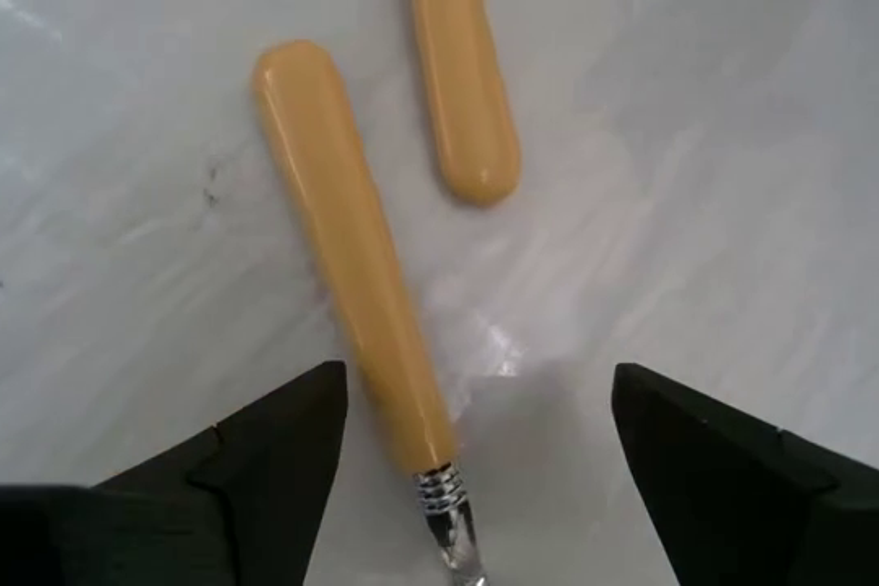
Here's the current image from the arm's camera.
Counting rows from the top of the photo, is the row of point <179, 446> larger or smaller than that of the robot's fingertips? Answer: larger
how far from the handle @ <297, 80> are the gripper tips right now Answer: 7.5 centimeters
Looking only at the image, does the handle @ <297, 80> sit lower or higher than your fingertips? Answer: higher
